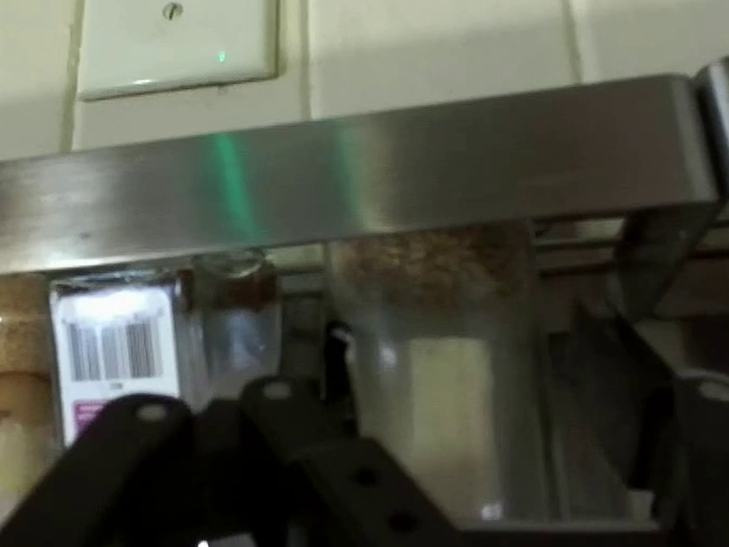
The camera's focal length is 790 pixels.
What's the distance to the spot at pixel (x=445, y=77) from the camera position?
Options: 24.5 centimetres | 42.5 centimetres
24.5 centimetres
How much distance separates the camera from the spot at pixel (x=592, y=97)?
Options: 110.7 centimetres | 28.3 centimetres | 56.0 centimetres | 14.3 centimetres
14.3 centimetres
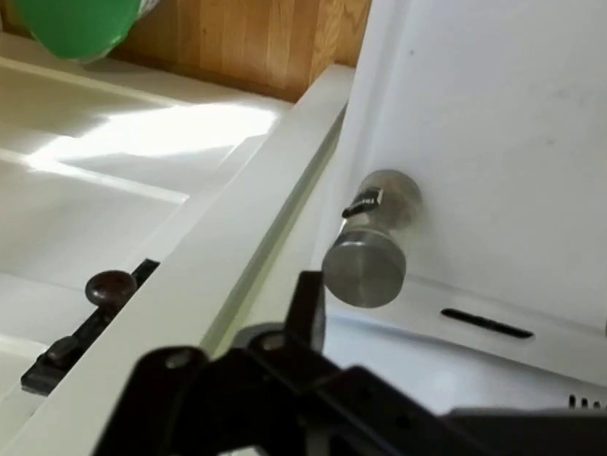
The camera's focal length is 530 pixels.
What's the distance to the spot at pixel (x=310, y=337) from the camera position?
Options: 7.8 centimetres | 12.8 centimetres
12.8 centimetres
How much distance separates the camera from the spot at pixel (x=77, y=27)?
Options: 186.0 centimetres | 392.5 centimetres | 270.2 centimetres | 128.0 centimetres
128.0 centimetres
